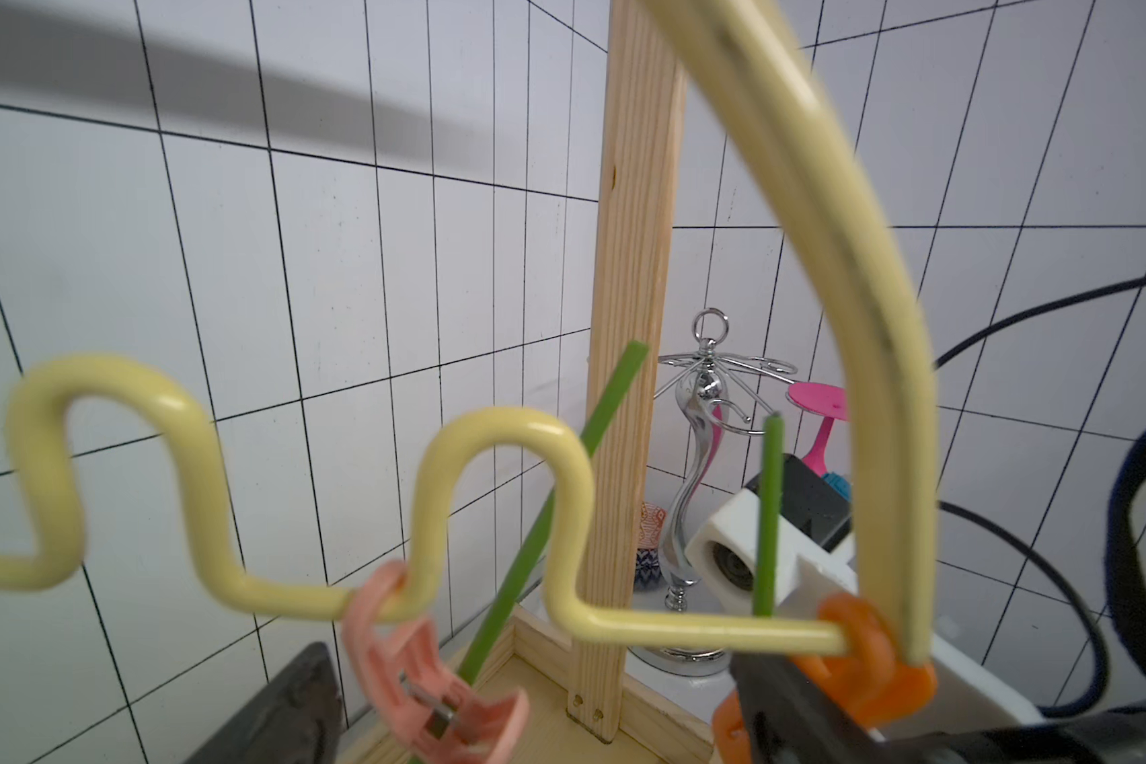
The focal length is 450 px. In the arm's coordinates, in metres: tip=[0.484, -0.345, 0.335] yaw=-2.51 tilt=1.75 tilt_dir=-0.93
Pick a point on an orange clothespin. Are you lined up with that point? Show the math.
Orange clothespin: pixel (857, 651)
Where the gripper would land if it went straight down: (525, 705)
Offset right in the picture ~ 0.060 m
Offset up in the picture ~ -0.011 m (measured in the arm's xy plane; from this camera angle, the point appears above the landing spot)
Picture right, in the arm's axes = (cos(yaw), sin(yaw)) = (cos(-2.51), sin(-2.51)) = (-0.807, -0.590)
Picture up, in the arm's axes = (-sin(yaw), cos(yaw)) = (0.590, -0.807)
Move = offset right * picture right + offset up * picture up = 0.060 * (-0.807, -0.590) + (-0.011) * (0.590, -0.807) = (-0.055, -0.027) m
Target = tip + move = (0.484, -0.345) + (-0.055, -0.027) = (0.429, -0.372) m
Length of the move = sqrt((-0.055)**2 + (-0.027)**2) = 0.061 m
Lined up (within 0.02 m)? 0.061 >= 0.02, so no
